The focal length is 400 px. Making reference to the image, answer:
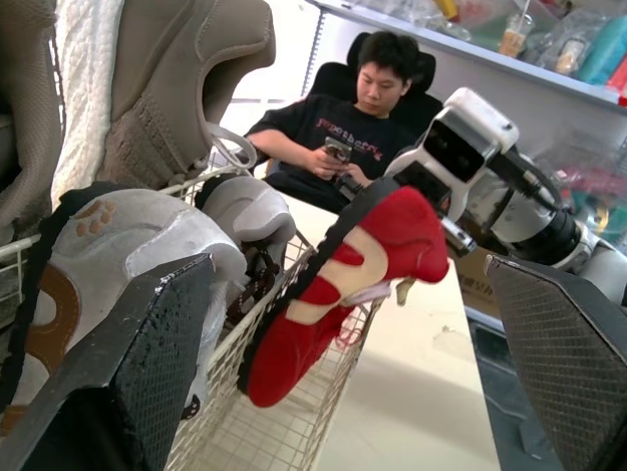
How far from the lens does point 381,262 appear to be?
8.64 inches

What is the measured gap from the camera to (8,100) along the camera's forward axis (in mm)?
133

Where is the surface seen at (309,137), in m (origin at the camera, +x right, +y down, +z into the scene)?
(-0.013, -0.307, 1.233)

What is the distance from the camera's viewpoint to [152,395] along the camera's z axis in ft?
0.221

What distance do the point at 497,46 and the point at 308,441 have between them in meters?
1.437

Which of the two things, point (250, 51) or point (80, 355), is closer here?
point (80, 355)

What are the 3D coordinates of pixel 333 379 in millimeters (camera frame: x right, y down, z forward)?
(20, 143, 393)

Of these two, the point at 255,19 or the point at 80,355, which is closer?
the point at 80,355

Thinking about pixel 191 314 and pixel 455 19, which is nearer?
pixel 191 314

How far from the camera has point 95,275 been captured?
0.142 metres

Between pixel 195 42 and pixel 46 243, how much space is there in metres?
0.125

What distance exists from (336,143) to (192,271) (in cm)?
100.0

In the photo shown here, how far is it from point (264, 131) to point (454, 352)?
3.030 feet

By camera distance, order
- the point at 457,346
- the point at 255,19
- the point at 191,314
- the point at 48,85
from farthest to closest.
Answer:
the point at 457,346 → the point at 255,19 → the point at 48,85 → the point at 191,314

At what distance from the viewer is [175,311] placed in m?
0.078

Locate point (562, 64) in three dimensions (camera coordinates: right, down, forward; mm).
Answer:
(774, -531, 1216)

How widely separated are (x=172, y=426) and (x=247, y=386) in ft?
0.586

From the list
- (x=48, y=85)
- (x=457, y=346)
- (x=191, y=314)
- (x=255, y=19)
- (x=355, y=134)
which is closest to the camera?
(x=191, y=314)

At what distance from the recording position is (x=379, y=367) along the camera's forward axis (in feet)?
1.421

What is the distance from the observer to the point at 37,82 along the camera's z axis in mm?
132

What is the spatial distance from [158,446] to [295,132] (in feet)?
4.079

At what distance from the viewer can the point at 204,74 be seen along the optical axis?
0.696 ft

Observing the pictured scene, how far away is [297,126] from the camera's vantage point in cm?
126.1
